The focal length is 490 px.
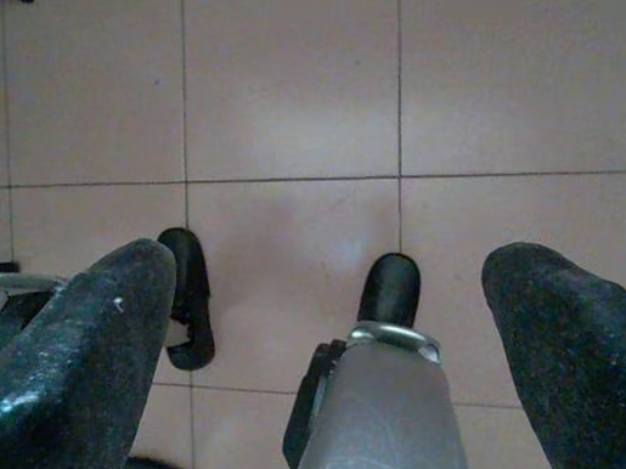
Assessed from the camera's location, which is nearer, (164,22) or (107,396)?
(107,396)

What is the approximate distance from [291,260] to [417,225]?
170 mm

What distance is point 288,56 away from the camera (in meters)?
0.64

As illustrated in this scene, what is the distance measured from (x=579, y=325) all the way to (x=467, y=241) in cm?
57.6

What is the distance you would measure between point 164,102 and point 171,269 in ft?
2.07

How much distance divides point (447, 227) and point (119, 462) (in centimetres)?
59.1

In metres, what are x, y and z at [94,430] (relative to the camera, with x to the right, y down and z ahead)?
(-0.029, 0.026, 0.064)

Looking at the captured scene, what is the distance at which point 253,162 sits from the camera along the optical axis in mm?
659

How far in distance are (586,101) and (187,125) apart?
0.50 m

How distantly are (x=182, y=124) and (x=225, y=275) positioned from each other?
0.710 ft

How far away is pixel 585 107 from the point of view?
0.60 metres

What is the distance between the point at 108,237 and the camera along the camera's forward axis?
70.0 centimetres

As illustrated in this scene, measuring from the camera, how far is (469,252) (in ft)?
2.06

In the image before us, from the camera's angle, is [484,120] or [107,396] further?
[484,120]

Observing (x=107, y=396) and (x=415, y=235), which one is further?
(x=415, y=235)

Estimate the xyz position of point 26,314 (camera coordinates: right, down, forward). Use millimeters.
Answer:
(-193, 54, 322)

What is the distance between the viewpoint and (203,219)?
675mm

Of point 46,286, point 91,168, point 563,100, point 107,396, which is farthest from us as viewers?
point 91,168

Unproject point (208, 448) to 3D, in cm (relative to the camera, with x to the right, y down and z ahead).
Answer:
(-14.8, 30.4, 69.7)

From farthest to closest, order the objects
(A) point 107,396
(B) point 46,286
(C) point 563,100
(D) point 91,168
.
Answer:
(D) point 91,168 > (C) point 563,100 > (B) point 46,286 > (A) point 107,396

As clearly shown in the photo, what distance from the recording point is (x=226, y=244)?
26.46 inches

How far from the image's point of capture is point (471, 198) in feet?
2.04

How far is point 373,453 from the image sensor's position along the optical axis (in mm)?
174
